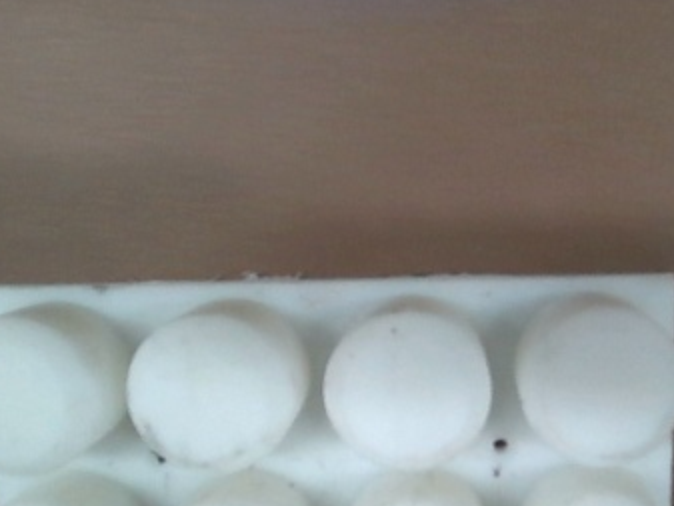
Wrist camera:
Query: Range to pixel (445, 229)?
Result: around 0.141 m
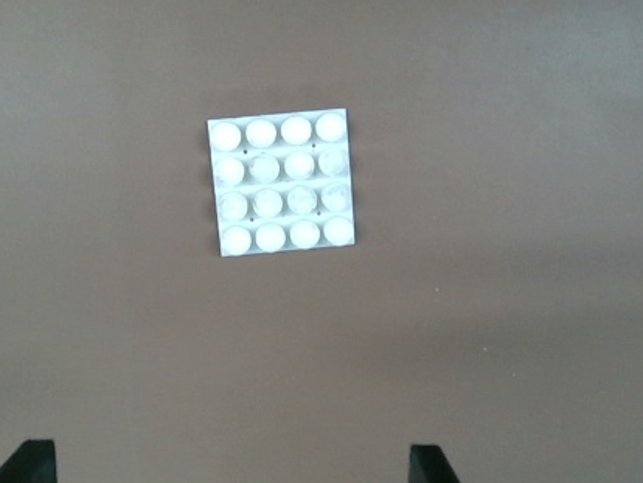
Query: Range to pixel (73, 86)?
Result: around 0.527 m
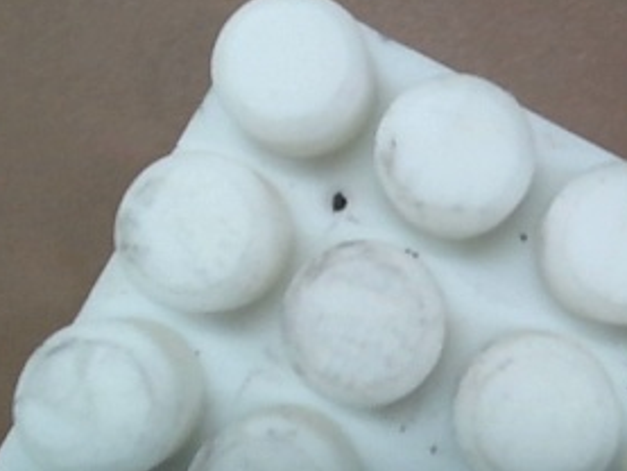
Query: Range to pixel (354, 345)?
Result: around 0.148 m
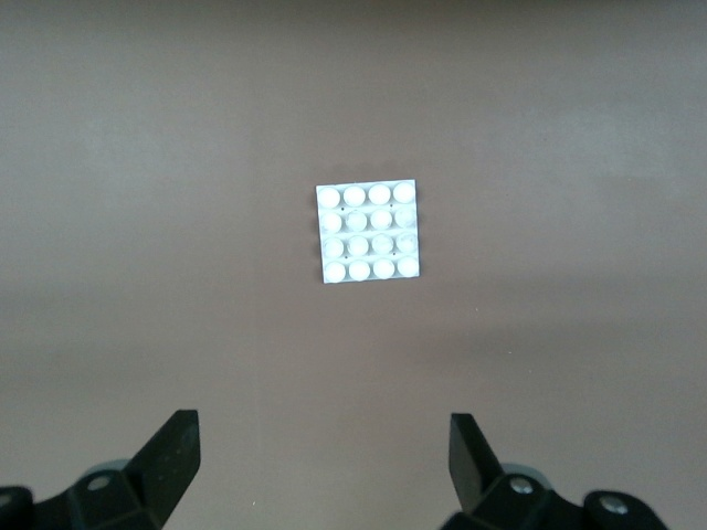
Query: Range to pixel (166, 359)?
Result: around 0.577 m
